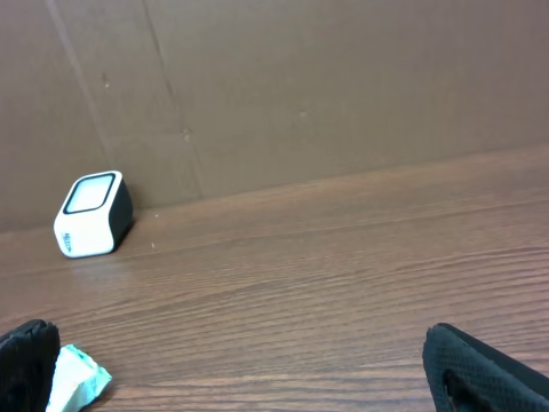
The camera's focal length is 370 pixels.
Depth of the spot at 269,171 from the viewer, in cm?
63.4 cm
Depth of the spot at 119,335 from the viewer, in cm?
37.5 cm
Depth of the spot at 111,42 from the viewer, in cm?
54.5 cm
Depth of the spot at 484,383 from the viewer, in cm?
7.5 cm
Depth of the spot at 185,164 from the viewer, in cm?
63.2 cm
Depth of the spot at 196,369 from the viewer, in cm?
32.1 cm
